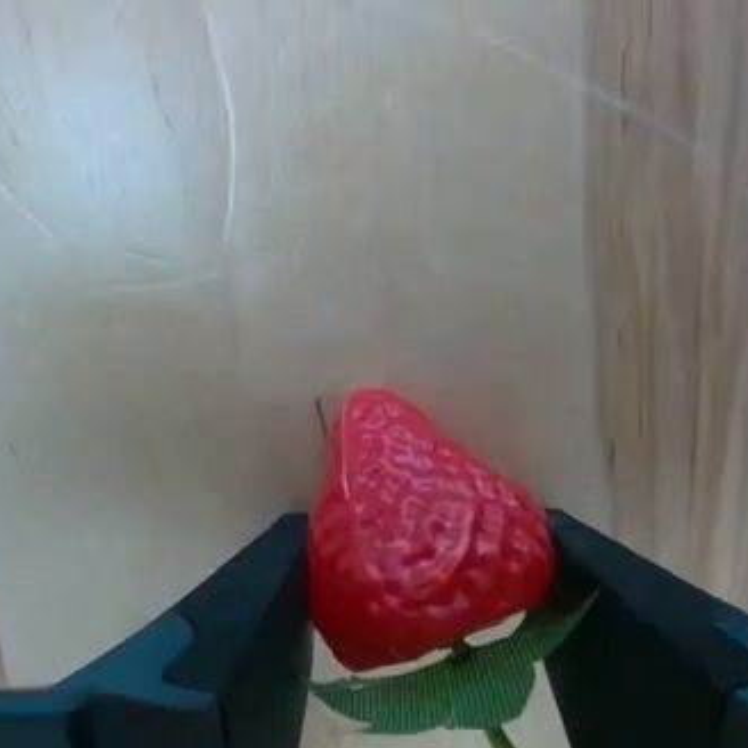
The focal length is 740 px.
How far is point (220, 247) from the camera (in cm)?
9.8
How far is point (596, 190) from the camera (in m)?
0.096
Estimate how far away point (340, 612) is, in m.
0.088
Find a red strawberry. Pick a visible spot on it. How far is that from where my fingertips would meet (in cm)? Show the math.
Where the fingertips would meet: pixel (420, 547), depth ≈ 11.0 cm
Red strawberry: pixel (432, 557), depth ≈ 8.6 cm
Ahead = object depth - fingertip depth = 8.6 - 11.0 = -2.4 cm
Right of the fingertips ≈ -0.1 cm
Down from the fingertips ≈ -0.3 cm
Total distance = sqrt(ahead^2 + right^2 + down^2) = sqrt((-2.4)^2 + (-0.1)^2 + (-0.3)^2) = 2.4 cm
